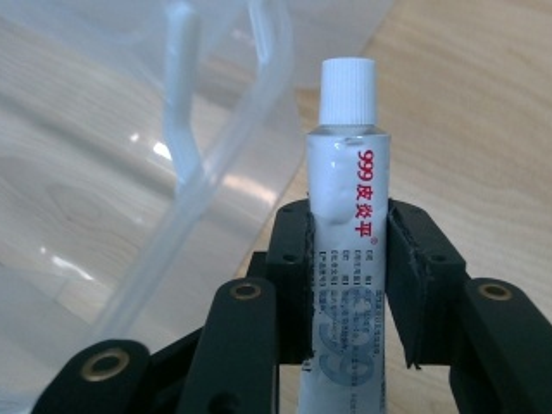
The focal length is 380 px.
- the ribbed cap broader than 1 inch
Write 1 for yes and 0 for no.
- 0
- Could you tell me how far apart the ribbed cap near (349, 73) and the white tube near (344, 373) really are?
- 2.9 inches
